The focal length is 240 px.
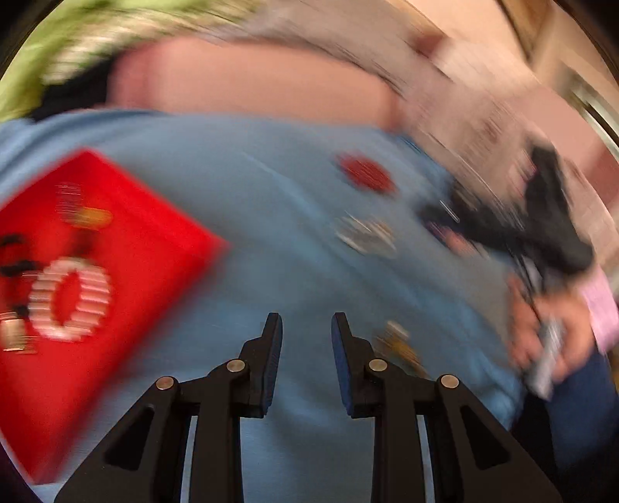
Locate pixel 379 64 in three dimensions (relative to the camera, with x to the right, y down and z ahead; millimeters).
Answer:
(212, -575, 504)

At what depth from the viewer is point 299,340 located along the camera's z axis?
17.0 centimetres

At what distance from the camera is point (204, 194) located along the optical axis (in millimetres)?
235

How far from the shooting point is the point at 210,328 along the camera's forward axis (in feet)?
0.500

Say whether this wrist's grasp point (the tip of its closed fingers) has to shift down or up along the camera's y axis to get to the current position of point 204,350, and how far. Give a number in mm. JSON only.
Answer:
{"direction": "down", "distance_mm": 27}

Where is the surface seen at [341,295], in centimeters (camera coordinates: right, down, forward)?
(3.0, 3.4, 21.3)

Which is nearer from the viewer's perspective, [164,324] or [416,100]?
[164,324]

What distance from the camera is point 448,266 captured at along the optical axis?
1.030 feet

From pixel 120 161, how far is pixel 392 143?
2.145 feet

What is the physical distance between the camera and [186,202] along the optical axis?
21.9cm

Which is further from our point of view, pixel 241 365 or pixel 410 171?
pixel 410 171

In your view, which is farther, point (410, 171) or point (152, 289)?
point (410, 171)

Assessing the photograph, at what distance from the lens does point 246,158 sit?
30.5 centimetres

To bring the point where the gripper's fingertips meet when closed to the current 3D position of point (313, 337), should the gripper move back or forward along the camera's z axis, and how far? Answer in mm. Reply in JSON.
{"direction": "forward", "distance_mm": 46}

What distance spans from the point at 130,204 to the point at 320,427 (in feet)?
0.838

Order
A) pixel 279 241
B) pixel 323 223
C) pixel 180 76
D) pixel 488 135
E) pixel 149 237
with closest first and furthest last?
1. pixel 149 237
2. pixel 279 241
3. pixel 323 223
4. pixel 180 76
5. pixel 488 135

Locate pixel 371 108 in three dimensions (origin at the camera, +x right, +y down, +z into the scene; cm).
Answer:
(19.0, -44.7, 59.2)

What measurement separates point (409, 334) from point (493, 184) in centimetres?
59.1

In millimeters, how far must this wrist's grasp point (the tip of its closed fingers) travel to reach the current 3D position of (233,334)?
61

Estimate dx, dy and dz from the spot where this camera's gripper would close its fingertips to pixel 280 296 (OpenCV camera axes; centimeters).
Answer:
(-2.2, -0.4, 6.0)

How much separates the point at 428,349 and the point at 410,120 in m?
0.765

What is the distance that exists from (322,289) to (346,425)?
117mm

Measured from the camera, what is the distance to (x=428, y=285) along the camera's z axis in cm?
26.6

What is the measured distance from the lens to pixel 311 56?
16.93 inches

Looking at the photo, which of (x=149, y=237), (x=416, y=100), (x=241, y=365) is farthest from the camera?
(x=416, y=100)

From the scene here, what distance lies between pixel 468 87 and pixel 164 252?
857 millimetres

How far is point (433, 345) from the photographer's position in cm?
20.7
